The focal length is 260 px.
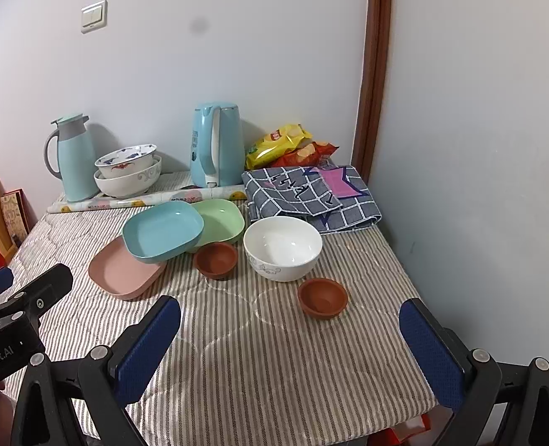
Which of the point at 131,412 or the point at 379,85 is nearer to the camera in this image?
the point at 131,412

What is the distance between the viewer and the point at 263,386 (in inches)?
10.49

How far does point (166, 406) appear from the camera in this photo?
230 millimetres

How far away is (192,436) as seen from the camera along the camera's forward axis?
205 mm

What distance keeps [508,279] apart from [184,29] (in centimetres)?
90.7

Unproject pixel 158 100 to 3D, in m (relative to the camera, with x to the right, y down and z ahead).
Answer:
(-0.332, -0.343, 0.615)

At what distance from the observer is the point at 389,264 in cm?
43.9

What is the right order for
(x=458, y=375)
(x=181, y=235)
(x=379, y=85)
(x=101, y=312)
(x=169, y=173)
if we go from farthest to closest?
(x=169, y=173), (x=379, y=85), (x=181, y=235), (x=101, y=312), (x=458, y=375)

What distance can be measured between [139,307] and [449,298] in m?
0.589

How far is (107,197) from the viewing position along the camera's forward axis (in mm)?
579

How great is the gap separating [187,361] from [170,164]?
0.600m

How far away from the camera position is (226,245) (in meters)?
0.427

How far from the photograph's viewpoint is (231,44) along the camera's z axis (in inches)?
22.17

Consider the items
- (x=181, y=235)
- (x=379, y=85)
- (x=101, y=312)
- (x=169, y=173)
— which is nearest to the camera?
(x=101, y=312)

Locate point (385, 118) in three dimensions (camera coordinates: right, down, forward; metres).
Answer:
(0.312, -0.300, 0.639)

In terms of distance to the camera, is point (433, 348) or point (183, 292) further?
point (183, 292)

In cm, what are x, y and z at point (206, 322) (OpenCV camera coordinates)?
(-9.6, 13.9, 33.4)

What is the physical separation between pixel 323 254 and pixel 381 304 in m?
0.142

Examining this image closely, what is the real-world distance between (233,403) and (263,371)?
0.057 meters

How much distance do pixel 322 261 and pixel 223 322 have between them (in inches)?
7.97

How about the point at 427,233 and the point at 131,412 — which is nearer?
the point at 131,412

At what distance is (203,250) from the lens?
1.369 ft

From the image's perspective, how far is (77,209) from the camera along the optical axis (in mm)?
543
